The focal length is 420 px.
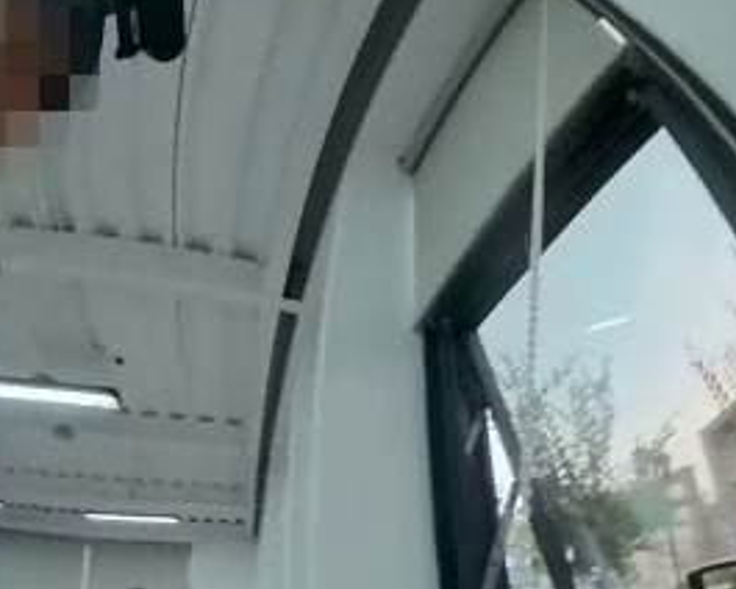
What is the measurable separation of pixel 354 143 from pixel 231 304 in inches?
53.34

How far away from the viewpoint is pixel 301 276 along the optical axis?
2.244 metres

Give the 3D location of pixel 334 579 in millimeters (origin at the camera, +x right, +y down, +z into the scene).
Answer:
(-85, 464, 616)

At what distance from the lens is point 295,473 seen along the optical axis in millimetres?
1641

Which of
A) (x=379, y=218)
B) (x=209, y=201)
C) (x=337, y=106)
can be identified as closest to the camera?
(x=379, y=218)

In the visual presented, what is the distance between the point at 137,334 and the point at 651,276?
291.0cm

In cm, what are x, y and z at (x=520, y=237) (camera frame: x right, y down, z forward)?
(30.0, -12.8, 85.2)

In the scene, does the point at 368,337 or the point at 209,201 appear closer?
the point at 368,337

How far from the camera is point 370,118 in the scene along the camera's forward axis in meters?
1.478

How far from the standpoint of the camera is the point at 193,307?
2592mm

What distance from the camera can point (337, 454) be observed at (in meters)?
0.777

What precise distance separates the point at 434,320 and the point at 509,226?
0.310m

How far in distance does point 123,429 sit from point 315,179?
113.80 inches

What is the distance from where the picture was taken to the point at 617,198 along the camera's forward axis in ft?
2.280

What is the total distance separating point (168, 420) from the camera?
3.599m

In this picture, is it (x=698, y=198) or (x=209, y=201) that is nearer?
(x=698, y=198)

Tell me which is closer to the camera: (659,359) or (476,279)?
(659,359)

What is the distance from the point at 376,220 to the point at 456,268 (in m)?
0.412

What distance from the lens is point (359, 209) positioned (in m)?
1.287

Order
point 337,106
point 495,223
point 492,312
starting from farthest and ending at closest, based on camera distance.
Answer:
point 337,106
point 492,312
point 495,223

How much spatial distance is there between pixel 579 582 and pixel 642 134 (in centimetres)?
82.3

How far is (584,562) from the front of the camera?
1.930 ft

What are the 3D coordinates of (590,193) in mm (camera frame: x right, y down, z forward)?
(386, -209, 732)
